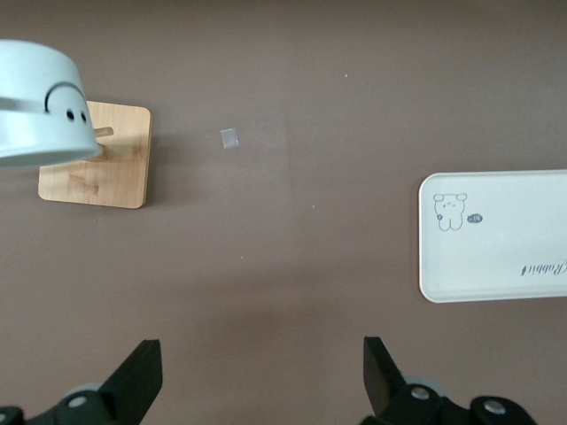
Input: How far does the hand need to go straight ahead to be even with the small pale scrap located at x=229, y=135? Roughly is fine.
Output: Approx. 41 centimeters.
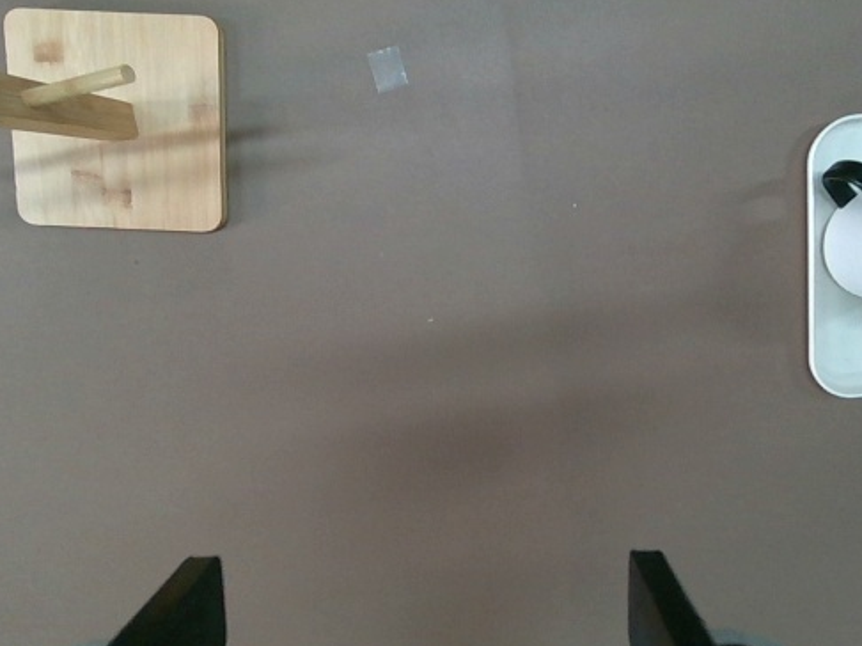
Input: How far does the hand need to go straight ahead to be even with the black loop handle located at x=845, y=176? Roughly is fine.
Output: Approx. 32 centimeters.
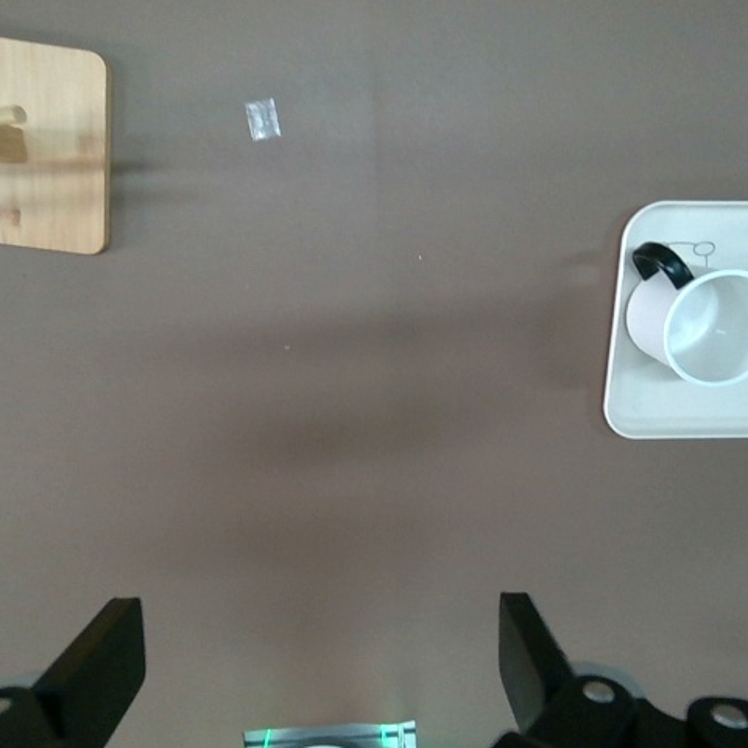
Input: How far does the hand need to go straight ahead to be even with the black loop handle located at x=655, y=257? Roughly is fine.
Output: Approx. 33 centimeters.
